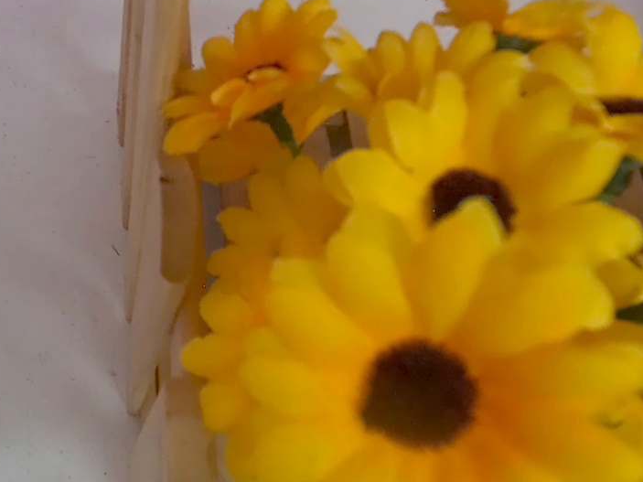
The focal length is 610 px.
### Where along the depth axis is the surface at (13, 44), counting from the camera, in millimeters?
around 276 mm

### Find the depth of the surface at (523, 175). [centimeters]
around 9.0 cm

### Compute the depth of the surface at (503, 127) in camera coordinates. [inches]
around 3.6 in

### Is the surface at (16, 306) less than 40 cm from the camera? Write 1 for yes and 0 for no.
1

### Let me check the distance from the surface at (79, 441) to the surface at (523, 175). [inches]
around 7.9 in

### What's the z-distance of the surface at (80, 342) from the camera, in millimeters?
around 239 mm

